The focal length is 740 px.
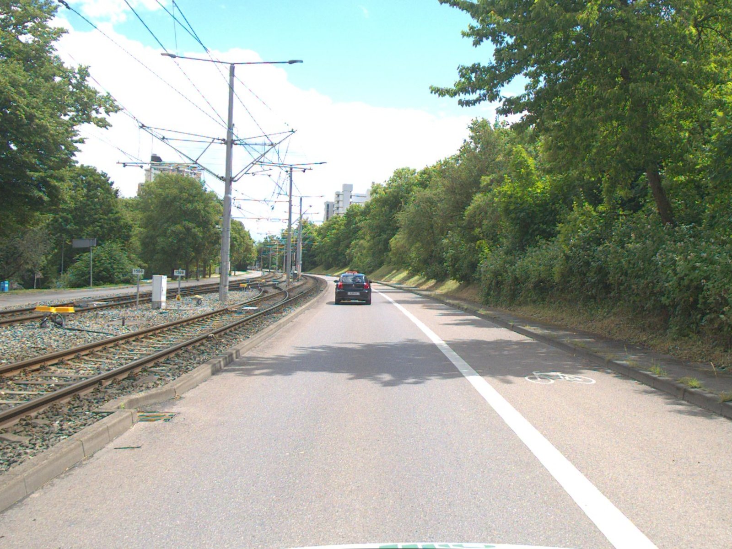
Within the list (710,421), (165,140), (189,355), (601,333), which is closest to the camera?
(710,421)

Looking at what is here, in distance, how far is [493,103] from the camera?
17777 millimetres

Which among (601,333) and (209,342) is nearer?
(209,342)

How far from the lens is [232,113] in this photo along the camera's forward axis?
34.9 metres

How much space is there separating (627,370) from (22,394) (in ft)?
28.2

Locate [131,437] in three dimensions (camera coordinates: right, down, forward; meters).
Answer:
(-2.14, 1.42, 6.86)

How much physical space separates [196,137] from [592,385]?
27764 millimetres

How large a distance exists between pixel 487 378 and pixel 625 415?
301 cm

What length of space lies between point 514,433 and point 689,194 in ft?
42.9

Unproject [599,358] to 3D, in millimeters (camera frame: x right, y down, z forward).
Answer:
(4096, 1405, 12794)

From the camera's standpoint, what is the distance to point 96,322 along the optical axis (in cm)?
1995

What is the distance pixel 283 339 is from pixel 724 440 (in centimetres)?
1099

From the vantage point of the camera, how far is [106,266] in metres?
53.9

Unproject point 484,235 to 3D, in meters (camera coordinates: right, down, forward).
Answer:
(6.65, -2.09, 41.13)

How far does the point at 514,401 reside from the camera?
8.88 meters

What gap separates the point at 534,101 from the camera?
15517 mm

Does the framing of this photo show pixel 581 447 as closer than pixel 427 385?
Yes

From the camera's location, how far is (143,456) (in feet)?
20.3

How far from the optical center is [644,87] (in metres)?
13.6

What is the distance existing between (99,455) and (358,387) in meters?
4.25

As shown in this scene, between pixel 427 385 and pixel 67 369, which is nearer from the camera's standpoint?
pixel 427 385

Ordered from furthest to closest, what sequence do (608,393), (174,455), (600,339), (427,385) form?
(600,339), (427,385), (608,393), (174,455)

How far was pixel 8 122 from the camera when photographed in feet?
108
